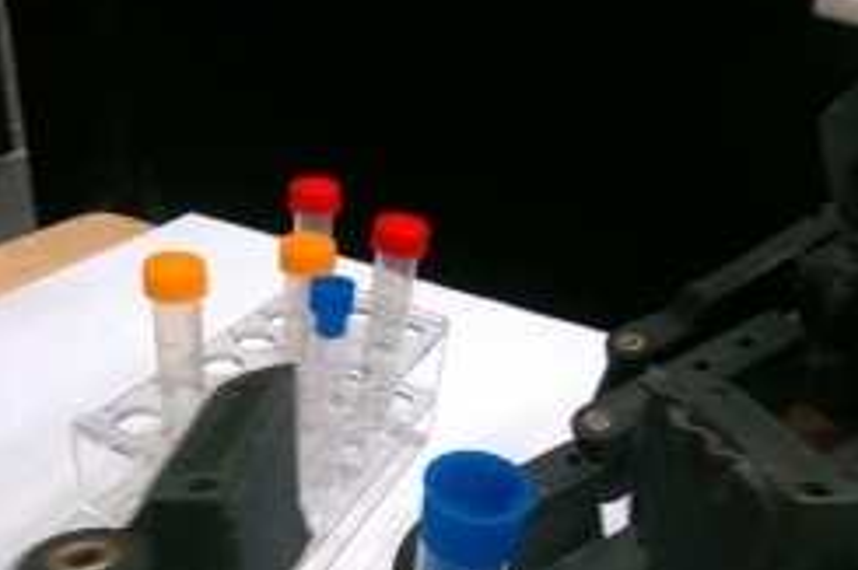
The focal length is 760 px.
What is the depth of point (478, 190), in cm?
97.0
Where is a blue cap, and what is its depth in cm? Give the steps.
Pixel: (478, 487)
Endpoints: (421, 521), (522, 530)
Apparent span = sqrt((522 - 421)^2 + (530 - 521)^2) = 101 px
True span ≈ 1.5 cm
Depth = focal length * true span / apparent span = 760 * 1.5 / 101 = 11.3 cm
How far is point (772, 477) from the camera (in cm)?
7.2
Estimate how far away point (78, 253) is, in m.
0.58
